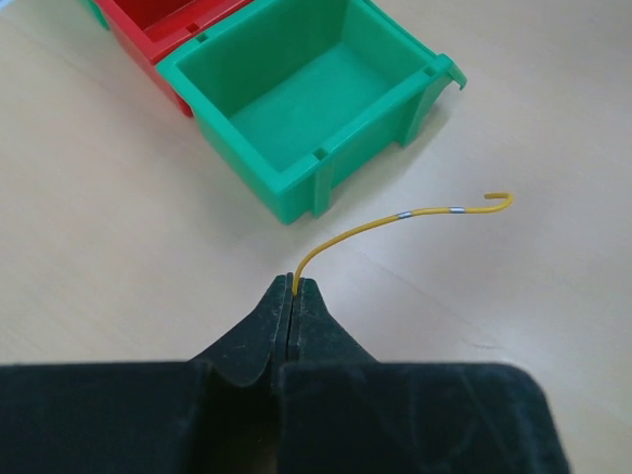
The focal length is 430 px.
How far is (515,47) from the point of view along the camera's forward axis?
0.363 m

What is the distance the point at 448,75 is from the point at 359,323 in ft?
0.585

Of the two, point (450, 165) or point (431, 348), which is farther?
point (450, 165)

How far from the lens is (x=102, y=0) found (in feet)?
0.893

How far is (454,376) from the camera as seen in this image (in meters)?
0.034

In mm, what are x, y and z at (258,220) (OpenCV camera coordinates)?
(-41, -12, 307)

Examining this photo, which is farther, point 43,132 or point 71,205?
point 43,132

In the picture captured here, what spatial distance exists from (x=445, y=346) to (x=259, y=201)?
16.3 centimetres

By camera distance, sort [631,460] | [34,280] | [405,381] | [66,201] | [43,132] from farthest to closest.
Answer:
[43,132] → [66,201] → [34,280] → [631,460] → [405,381]

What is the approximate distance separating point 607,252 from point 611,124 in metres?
0.111

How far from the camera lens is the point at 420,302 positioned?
288 millimetres

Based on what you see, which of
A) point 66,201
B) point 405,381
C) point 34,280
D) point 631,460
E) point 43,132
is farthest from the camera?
point 43,132

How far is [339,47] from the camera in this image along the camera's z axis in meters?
0.356

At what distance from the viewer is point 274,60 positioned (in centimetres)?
31.7

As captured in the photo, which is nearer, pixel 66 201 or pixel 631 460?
pixel 631 460

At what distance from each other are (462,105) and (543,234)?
0.393 ft

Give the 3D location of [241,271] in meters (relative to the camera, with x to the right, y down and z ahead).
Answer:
(-0.052, 0.024, 0.294)

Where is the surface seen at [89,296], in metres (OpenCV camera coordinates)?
(-0.155, 0.041, 0.287)

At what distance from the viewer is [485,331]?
28.1 cm

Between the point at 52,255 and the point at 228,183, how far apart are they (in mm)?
134

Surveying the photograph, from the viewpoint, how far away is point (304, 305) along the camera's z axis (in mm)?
112

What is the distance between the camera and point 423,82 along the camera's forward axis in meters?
0.252

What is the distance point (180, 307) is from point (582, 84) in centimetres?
36.4
